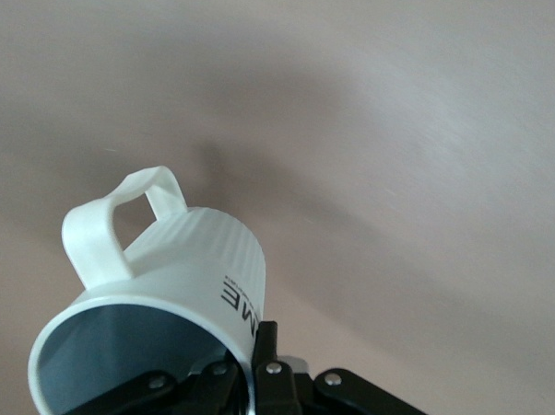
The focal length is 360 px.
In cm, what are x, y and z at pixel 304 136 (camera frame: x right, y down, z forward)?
(2.1, -5.6, 28.1)

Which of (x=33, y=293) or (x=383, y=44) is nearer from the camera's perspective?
(x=383, y=44)

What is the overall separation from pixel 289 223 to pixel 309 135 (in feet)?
0.247

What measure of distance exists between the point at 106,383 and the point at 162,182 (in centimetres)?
9.8

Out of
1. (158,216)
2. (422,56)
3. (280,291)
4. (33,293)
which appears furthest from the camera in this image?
(33,293)

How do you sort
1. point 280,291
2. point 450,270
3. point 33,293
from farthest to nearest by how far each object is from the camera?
point 33,293, point 280,291, point 450,270

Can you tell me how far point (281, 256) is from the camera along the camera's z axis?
31.5 centimetres

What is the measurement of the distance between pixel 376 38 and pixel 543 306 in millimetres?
252

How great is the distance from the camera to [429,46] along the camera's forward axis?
9.77 inches

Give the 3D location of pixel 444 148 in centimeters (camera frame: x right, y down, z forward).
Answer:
(12.5, -4.4, 26.5)

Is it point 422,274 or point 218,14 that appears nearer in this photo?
point 218,14

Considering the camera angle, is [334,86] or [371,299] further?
[371,299]

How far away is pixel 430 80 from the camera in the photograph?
0.834 feet

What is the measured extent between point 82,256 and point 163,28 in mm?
218

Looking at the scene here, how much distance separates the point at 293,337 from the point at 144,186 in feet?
0.758

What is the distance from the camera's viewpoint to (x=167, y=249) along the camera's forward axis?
15.2cm

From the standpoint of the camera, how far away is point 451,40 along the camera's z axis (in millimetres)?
245

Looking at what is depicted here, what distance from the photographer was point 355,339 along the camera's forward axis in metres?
0.325

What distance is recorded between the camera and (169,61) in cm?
28.3

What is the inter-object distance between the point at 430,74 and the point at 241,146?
151 mm

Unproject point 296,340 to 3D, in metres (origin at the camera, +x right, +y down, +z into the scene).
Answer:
(0.018, 0.127, 0.337)

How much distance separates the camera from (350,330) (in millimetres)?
324

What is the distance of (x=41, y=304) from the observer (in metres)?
0.380
